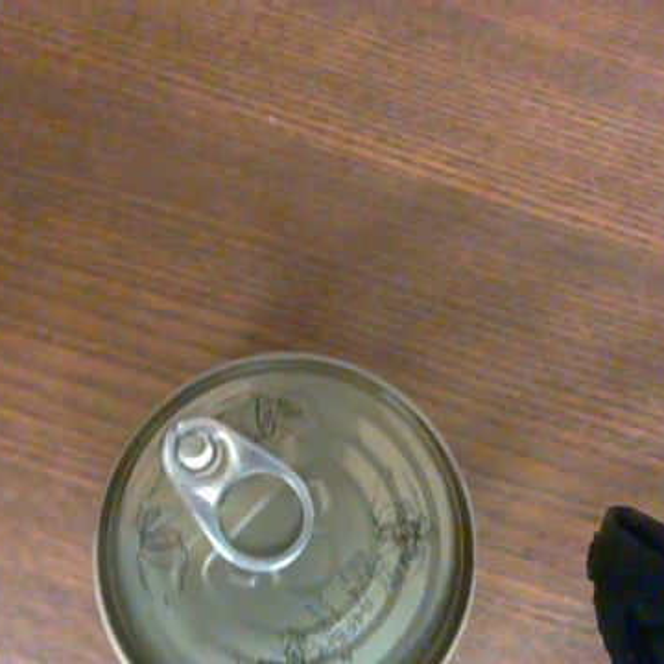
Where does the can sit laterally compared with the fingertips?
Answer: Left by 0.2 cm.
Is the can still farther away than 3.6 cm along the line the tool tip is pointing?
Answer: No.
